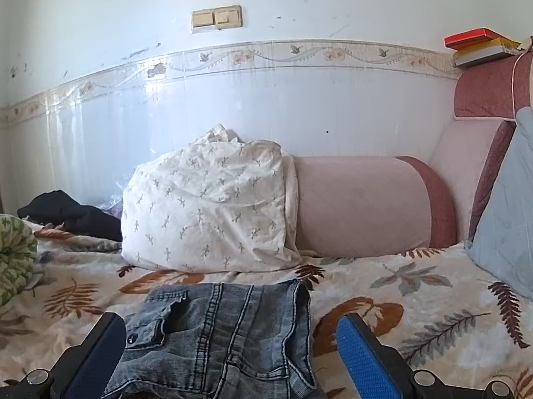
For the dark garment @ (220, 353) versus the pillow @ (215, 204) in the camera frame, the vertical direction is down.
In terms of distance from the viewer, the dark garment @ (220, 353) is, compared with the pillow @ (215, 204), closer.
